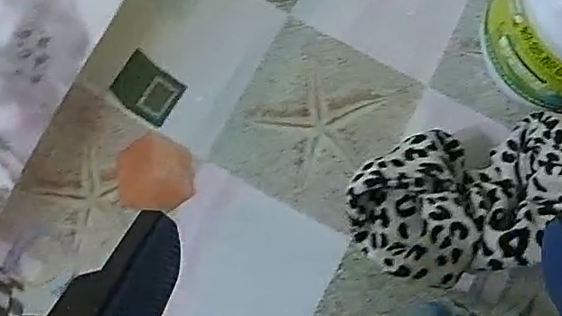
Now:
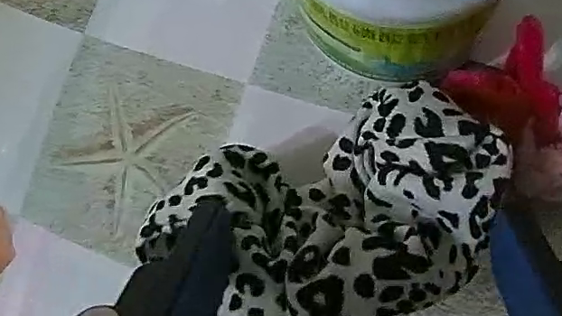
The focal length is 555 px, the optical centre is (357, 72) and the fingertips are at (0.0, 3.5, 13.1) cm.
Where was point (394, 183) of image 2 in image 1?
[558, 174]
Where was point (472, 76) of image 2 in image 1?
out of view
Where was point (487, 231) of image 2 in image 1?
out of view
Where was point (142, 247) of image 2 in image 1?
[361, 195]
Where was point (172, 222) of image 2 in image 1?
[400, 178]
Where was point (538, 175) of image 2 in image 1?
out of view
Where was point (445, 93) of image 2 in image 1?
out of view
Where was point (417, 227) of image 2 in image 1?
out of view
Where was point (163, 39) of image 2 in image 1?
[361, 35]
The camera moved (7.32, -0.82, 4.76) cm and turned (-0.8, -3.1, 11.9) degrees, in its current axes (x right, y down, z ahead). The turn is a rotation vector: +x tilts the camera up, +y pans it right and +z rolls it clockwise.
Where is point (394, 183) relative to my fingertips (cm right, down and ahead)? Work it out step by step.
Same point in image 1: (558, 174)
Lens distortion: too large to triangulate
Depth: about 12.4 cm
Right of the camera = (x - centre x) * depth / focal length = (394 - 357) * 12.4 / 555 = 0.8 cm
Down from the camera = (y - centre y) * depth / focal length = (183 - 72) * 12.4 / 555 = 2.5 cm
From the fingertips = (right, down, depth) - fingertips = (0.8, 2.5, 12.4) - (0.0, 3.5, 13.1) = (0.8, -1.0, -0.7) cm
Between the fingers? maybe
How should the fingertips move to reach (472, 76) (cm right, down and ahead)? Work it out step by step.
Same point in image 1: out of view, so can't triangulate
Depth: about 14.9 cm
Right of the camera = (x - centre x) * depth / focal length = (472 - 357) * 14.9 / 555 = 3.1 cm
Down from the camera = (y - centre y) * depth / focal length = (76 - 72) * 14.9 / 555 = 0.1 cm
From the fingertips = (right, down, depth) - fingertips = (3.1, 0.1, 14.9) - (0.0, 3.5, 13.1) = (3.1, -3.4, 1.8) cm
Between the fingers? no
